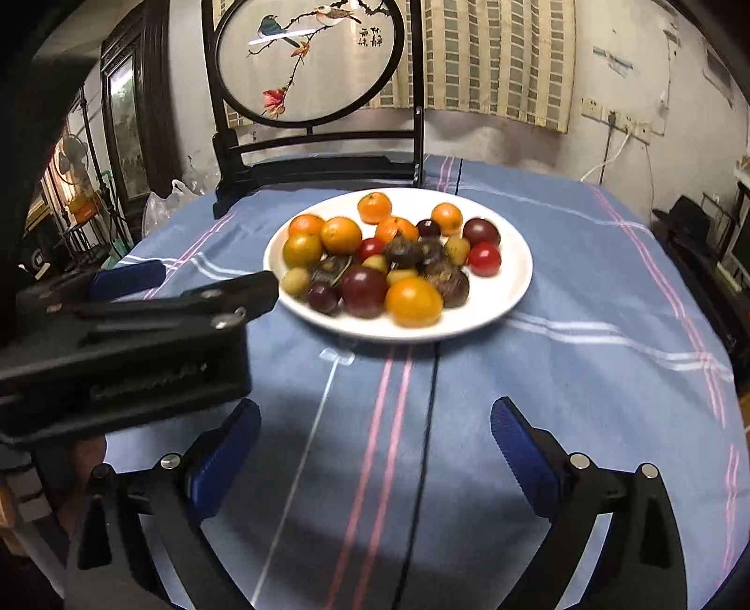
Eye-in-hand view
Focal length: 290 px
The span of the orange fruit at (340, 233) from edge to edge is 36 millimeters.
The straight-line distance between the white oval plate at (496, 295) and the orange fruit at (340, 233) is 143 millimeters.
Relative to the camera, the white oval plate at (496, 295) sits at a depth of 235 millimeters.
